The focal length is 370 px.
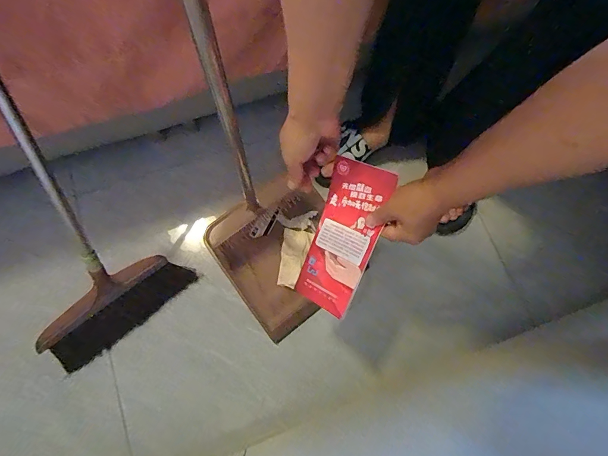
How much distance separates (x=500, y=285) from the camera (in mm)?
809

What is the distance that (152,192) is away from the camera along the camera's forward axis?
0.785 meters

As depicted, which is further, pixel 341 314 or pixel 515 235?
pixel 515 235

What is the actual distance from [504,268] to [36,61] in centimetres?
91.6

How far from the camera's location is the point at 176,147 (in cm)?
78.0

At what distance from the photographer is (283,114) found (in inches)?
30.72

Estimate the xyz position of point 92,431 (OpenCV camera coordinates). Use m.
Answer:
(-0.385, 0.371, 0.667)

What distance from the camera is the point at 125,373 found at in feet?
2.288

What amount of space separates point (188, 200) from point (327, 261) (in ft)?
1.457

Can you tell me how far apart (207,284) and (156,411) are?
25.2 centimetres

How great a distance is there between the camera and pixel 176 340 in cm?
72.4

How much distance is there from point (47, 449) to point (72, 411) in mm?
67

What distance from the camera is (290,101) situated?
1.361 ft

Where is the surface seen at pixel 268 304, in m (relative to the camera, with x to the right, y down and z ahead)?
(-0.072, 0.153, 0.733)

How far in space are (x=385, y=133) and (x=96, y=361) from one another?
717 mm

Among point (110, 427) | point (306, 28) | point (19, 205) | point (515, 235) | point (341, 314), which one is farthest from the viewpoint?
point (515, 235)

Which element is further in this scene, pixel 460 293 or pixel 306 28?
pixel 460 293

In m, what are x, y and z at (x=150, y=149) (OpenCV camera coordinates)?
(-0.313, -0.161, 0.750)

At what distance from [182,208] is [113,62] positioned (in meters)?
0.366

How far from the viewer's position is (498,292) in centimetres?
80.3

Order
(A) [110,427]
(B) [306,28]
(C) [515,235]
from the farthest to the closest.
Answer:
(C) [515,235]
(A) [110,427]
(B) [306,28]

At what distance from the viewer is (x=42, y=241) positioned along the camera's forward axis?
31.40 inches

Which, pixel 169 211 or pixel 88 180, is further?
pixel 169 211
